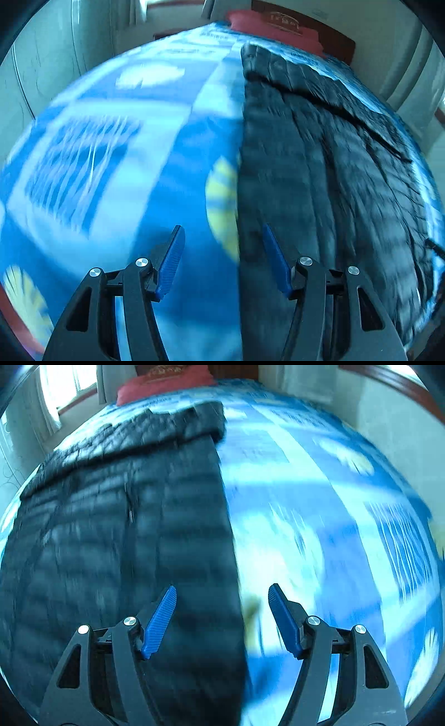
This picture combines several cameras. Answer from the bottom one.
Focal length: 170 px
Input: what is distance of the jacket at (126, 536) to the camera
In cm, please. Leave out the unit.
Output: 15.1
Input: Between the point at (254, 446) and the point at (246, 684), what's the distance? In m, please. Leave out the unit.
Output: 0.301
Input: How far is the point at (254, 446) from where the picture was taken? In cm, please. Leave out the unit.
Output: 24.2
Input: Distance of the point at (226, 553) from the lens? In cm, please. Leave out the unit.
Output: 14.3
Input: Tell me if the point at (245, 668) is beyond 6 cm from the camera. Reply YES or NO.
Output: YES
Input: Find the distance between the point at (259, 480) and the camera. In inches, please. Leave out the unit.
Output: 7.6
